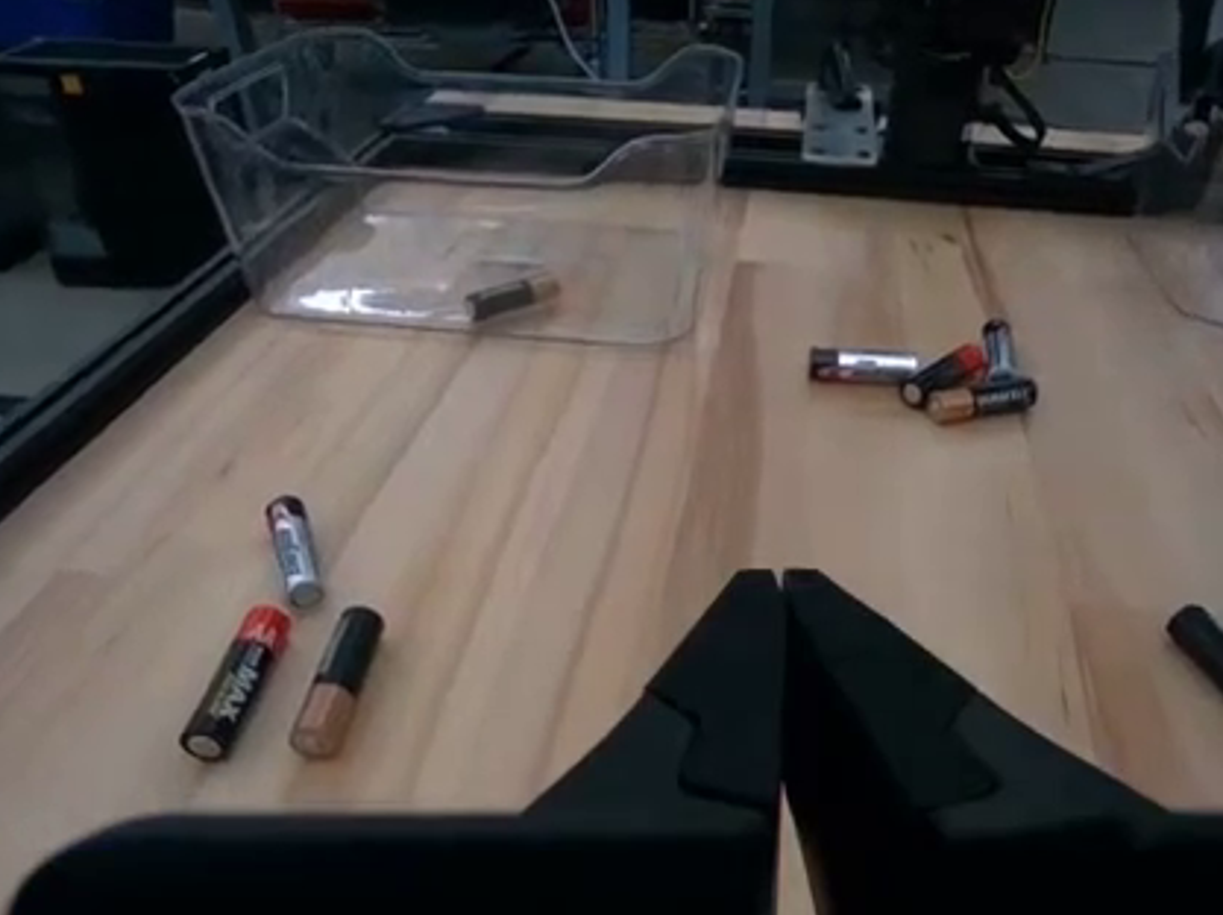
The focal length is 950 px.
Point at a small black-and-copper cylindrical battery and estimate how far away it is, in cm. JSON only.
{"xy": [321, 722], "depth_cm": 26.3}
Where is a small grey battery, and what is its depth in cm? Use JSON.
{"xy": [288, 529], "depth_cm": 32.7}
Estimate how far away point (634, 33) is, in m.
3.173
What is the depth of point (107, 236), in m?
2.249
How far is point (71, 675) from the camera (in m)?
0.287
